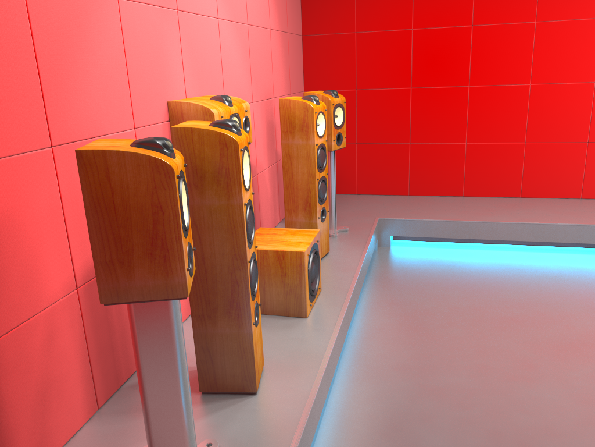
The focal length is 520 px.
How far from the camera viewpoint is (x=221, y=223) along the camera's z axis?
1.82 meters

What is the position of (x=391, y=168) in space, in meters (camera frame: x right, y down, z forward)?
(0.90, -0.52, 4.92)

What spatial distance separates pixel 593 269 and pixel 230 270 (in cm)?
300

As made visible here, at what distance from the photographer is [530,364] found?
2.58 meters

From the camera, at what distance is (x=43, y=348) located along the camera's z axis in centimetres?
167

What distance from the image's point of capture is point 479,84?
4.52 metres

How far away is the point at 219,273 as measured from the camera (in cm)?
187

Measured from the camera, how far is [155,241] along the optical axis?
131 centimetres

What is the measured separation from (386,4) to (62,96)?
3.54 m

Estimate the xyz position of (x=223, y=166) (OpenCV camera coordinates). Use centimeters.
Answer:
(-25, -19, 176)

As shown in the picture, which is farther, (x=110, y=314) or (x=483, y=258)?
(x=483, y=258)

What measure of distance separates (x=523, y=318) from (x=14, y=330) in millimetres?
2658

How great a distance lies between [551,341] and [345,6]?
10.8 ft

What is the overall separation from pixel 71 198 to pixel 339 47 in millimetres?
3514

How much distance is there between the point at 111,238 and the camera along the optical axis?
130 centimetres

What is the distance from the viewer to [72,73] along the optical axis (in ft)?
5.76

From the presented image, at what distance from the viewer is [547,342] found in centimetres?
277

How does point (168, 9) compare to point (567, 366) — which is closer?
point (168, 9)

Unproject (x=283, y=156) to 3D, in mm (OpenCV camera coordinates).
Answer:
(-86, -418, 3236)

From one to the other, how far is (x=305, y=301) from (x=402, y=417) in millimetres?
705

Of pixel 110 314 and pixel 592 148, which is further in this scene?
pixel 592 148

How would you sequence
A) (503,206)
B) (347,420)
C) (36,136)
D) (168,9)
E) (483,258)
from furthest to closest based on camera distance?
(503,206), (483,258), (168,9), (347,420), (36,136)

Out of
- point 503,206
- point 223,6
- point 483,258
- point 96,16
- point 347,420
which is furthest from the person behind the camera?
point 503,206
